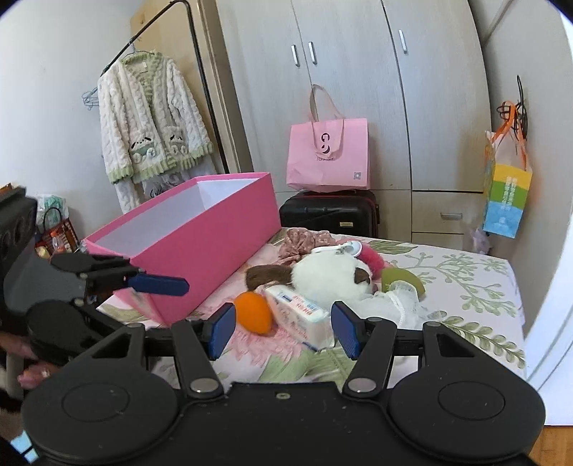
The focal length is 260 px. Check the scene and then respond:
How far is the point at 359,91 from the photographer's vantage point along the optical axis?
2.784 ft

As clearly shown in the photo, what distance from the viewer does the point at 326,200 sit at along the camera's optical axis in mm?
951

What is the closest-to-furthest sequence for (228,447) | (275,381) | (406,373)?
(228,447) < (406,373) < (275,381)

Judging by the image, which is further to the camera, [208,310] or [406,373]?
[208,310]

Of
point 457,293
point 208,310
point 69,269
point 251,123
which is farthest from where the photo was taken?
point 251,123

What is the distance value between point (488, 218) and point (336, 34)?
825mm

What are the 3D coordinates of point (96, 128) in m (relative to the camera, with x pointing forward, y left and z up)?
(1.264, 1.184, 0.763)

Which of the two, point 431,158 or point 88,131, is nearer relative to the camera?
point 431,158

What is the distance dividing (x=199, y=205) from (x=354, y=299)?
43.8 cm

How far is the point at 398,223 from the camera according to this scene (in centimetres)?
105.4

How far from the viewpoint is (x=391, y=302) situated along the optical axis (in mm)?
209

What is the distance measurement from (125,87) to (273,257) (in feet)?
3.710

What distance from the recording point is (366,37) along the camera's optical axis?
0.715m

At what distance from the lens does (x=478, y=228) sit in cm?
83.3

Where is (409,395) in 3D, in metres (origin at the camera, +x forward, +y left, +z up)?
(0.049, -0.029, -0.033)

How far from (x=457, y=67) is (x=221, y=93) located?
109.7 cm

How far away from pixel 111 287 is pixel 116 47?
1890 millimetres

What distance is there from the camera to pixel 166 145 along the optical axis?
1126 millimetres

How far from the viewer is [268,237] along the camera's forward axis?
0.467m

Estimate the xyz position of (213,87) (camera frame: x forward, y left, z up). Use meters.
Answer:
(1.173, 0.357, 0.834)

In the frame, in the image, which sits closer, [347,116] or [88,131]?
[347,116]

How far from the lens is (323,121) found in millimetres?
911

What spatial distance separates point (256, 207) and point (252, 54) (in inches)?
35.59
